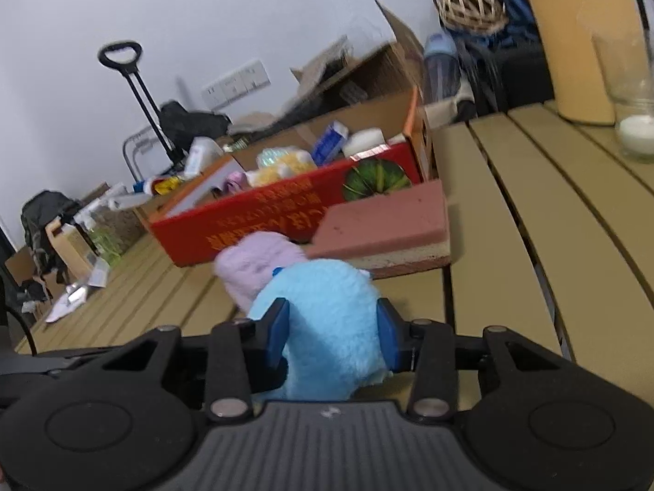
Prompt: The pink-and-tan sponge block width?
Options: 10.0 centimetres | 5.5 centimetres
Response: 10.0 centimetres

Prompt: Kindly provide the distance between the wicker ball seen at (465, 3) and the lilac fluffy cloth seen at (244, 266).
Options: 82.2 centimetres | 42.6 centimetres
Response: 82.2 centimetres

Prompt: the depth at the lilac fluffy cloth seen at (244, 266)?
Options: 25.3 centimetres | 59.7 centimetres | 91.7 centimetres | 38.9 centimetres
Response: 25.3 centimetres

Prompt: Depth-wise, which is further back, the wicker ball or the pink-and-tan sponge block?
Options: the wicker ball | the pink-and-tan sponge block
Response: the wicker ball

